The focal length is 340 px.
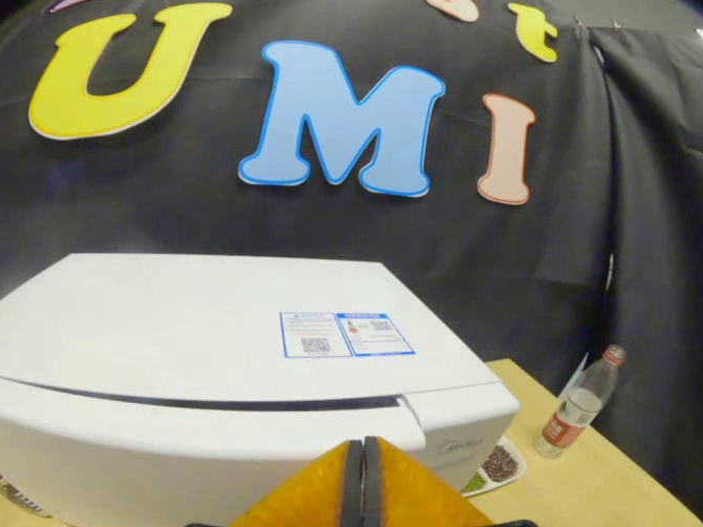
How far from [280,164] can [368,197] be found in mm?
168

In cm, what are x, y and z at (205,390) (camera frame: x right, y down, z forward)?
(-7.8, 7.4, 15.2)

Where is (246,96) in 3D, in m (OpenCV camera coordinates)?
(-0.168, -0.311, 0.457)

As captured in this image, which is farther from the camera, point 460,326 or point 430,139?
point 460,326

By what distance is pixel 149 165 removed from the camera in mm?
431

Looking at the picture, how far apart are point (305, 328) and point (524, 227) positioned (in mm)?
669

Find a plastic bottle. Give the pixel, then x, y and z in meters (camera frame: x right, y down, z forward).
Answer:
[579, 403], at (0.326, 0.215, 0.351)

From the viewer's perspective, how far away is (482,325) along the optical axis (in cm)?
73.3

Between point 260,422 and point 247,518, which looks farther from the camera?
point 260,422

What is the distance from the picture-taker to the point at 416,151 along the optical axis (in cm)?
58.6

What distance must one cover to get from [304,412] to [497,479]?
39.2cm

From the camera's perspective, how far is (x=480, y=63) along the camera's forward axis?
1.903 ft

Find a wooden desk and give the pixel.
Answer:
(609, 512)

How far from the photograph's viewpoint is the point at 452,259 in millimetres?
672

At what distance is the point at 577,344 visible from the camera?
79.4 centimetres

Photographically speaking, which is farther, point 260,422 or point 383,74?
point 383,74

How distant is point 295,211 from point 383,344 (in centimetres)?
37.9

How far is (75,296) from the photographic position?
0.222 meters

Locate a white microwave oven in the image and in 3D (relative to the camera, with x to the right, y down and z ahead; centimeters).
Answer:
[194, 378], at (-8.8, 7.0, 16.0)

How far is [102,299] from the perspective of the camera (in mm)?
227
